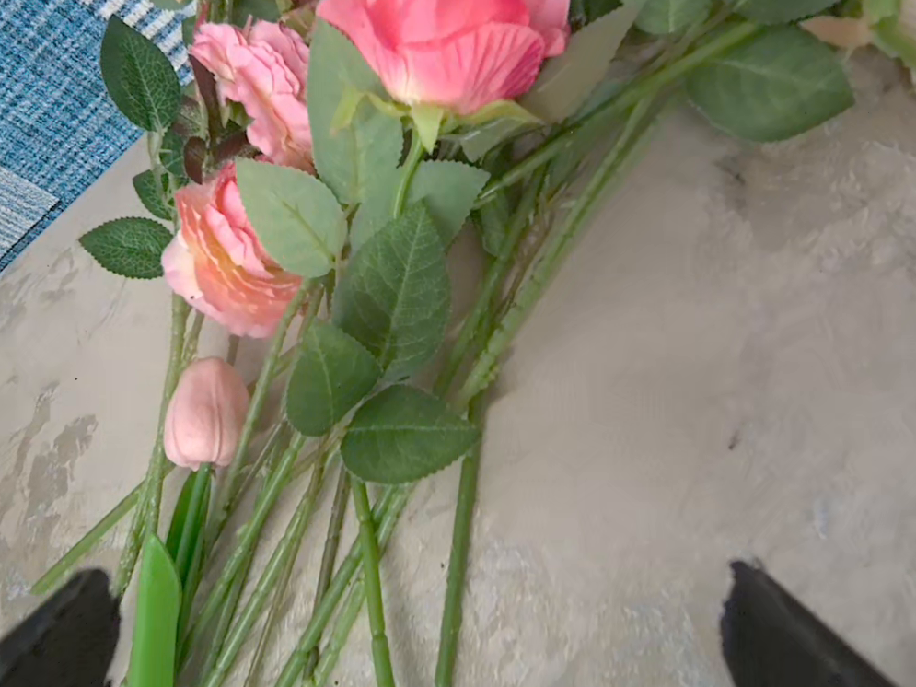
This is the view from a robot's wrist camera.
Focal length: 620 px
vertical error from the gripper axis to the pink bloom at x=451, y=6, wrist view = up by 6.8 cm
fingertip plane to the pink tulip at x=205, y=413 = 13.4 cm
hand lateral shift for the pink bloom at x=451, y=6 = right by 1.1 cm
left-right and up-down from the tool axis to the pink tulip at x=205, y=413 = left by 8.3 cm / down by 7.5 cm
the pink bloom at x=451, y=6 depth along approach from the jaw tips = 12.8 cm
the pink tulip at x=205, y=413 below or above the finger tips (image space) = above
